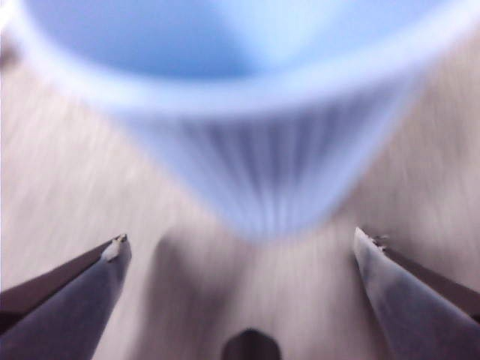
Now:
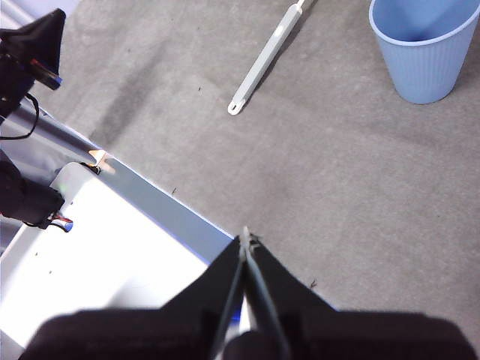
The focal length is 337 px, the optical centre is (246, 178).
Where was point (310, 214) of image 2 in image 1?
out of view
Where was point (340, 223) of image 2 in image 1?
out of view
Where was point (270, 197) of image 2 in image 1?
out of view
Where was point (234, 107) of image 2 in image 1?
out of view
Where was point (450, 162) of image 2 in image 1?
out of view
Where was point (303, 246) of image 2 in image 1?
out of view
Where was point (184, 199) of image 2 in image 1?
out of view
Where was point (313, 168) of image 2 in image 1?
out of view
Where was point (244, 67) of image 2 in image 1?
out of view
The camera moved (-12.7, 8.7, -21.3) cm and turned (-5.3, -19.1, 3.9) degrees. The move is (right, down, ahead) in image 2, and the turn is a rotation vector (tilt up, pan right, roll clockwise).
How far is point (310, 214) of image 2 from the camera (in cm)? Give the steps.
Match in image 1: out of view, so can't triangulate
Depth ~ 35.8 cm
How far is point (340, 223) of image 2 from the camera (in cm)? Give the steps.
Match in image 1: out of view, so can't triangulate
Depth ~ 34.2 cm
